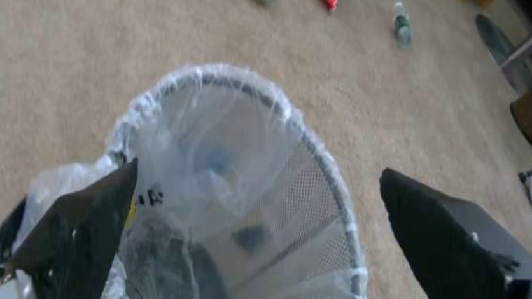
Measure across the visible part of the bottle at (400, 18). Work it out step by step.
Actual size ≈ 16.4 cm
Edges: (398, 1), (405, 47)
Apparent size = √((405 - 398)² + (47 - 1)²) = 47 px
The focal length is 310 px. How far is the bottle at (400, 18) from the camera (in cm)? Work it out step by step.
Distance = focal length · actual size / apparent size = 310 · 16.4 / 47 = 108.2 cm
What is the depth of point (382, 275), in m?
0.652
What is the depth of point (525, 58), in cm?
173.6
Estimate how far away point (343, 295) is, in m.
0.270
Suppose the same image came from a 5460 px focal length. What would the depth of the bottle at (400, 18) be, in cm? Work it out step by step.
Distance = focal length · actual size / apparent size = 5460 · 16.4 / 47 = 1905.2 cm
